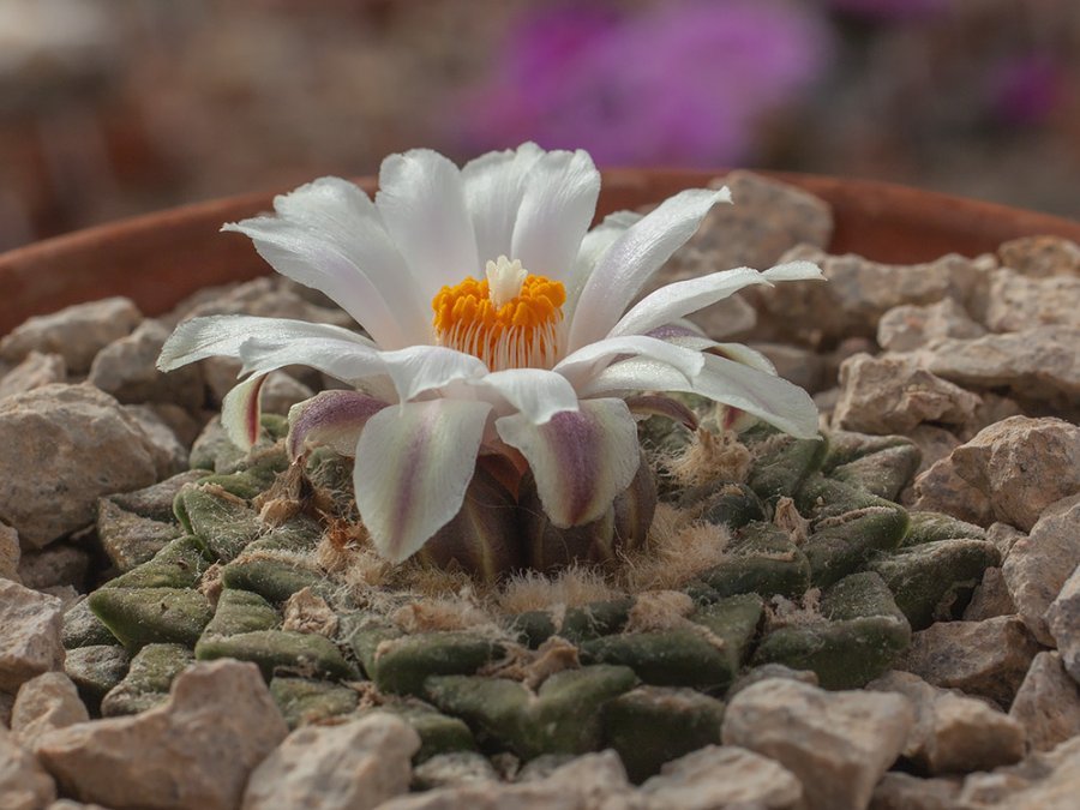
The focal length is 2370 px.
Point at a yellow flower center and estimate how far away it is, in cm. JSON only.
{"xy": [502, 317], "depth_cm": 14.1}
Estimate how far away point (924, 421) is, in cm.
16.4
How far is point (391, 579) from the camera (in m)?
0.140
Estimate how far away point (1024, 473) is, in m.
0.147
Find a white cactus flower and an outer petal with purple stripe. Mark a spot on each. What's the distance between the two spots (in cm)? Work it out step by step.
White cactus flower: pixel (485, 331), depth ≈ 14.2 cm
Outer petal with purple stripe: pixel (415, 469), depth ≈ 13.2 cm
Gap across the image ≈ 0.9 cm
Depth gap = 14.2 - 13.2 = 1.0 cm
Straight-line distance = sqrt(gap across the image^2 + depth gap^2) = sqrt(0.9^2 + 1.0^2) = 1.3 cm
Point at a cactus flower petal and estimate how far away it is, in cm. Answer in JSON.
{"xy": [577, 457], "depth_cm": 13.3}
